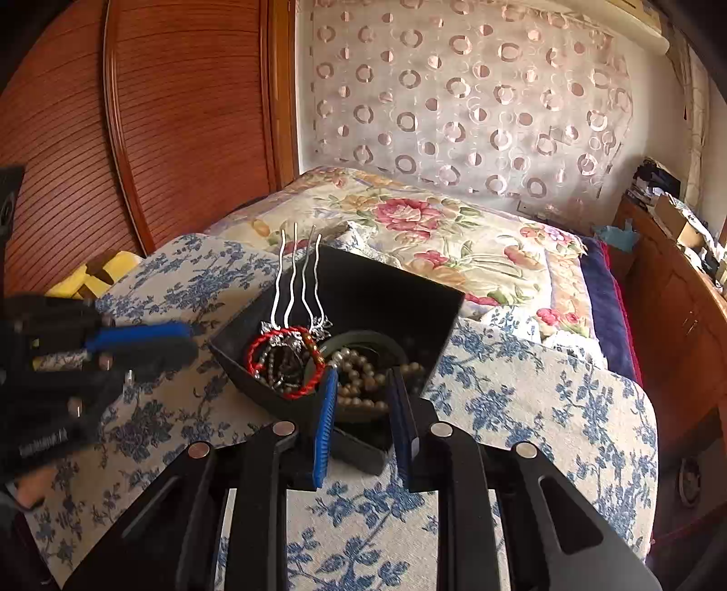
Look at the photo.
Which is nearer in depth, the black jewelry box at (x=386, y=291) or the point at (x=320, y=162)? the black jewelry box at (x=386, y=291)
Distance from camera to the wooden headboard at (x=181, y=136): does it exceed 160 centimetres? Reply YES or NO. NO
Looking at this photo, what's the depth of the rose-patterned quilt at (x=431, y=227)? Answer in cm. 96.5 centimetres
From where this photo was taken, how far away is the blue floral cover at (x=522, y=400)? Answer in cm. 18.6 centimetres
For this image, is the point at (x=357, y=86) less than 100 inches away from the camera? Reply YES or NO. YES
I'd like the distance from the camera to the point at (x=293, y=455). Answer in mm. 71 millimetres
